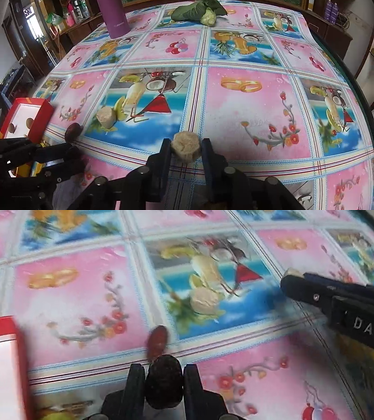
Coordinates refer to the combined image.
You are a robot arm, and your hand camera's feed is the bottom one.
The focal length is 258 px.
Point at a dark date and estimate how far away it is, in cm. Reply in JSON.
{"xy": [163, 388], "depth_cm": 11.3}
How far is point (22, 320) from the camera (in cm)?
20.7
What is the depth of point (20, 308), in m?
0.215
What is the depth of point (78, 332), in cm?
20.4
